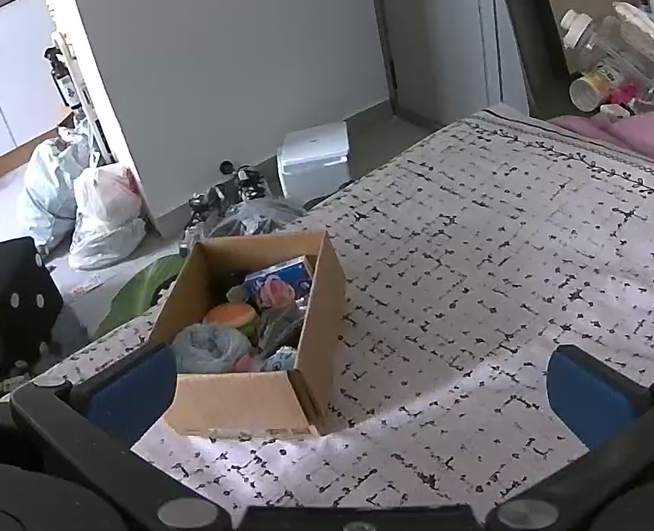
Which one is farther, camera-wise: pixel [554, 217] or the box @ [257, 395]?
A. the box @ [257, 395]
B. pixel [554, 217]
B

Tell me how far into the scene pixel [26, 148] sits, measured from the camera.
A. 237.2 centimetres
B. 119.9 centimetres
A

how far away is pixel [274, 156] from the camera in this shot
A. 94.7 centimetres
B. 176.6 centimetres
B

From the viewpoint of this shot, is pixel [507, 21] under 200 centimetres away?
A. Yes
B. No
A

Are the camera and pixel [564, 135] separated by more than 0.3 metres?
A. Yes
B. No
A

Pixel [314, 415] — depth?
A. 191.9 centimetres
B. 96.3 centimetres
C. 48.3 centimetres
C

